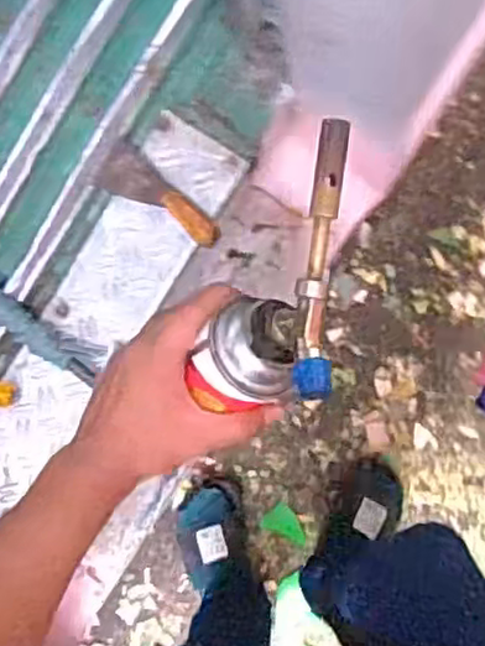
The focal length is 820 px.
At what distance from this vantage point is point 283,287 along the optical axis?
105.3 cm

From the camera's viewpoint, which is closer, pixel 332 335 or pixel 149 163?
pixel 149 163

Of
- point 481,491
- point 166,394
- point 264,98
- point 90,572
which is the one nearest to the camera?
point 166,394

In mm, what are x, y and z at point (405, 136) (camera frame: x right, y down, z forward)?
(148, -168, 767)

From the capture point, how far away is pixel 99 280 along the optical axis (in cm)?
85.7

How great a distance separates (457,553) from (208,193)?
0.45m

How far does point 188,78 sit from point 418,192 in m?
0.61

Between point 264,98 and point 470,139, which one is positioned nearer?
point 264,98

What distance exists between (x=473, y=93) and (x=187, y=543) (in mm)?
855

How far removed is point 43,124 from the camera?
2.848 feet

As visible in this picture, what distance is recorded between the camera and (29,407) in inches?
33.66

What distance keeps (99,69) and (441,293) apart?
0.69 metres

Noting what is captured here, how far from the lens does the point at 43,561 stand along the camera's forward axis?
1.498 feet

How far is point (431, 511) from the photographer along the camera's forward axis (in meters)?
1.31

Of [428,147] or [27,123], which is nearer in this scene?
[27,123]

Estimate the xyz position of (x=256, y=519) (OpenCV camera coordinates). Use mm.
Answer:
(23, 318, 1311)

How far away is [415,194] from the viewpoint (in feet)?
4.43

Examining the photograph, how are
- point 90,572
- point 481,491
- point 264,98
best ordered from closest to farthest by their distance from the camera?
point 264,98 < point 90,572 < point 481,491

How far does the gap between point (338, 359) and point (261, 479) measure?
23.2 cm

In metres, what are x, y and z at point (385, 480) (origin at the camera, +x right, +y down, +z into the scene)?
(0.230, 0.254, 1.313)

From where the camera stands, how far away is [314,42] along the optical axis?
69.0cm

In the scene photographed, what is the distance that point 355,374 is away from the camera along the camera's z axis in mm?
1337

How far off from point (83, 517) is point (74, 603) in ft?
2.00
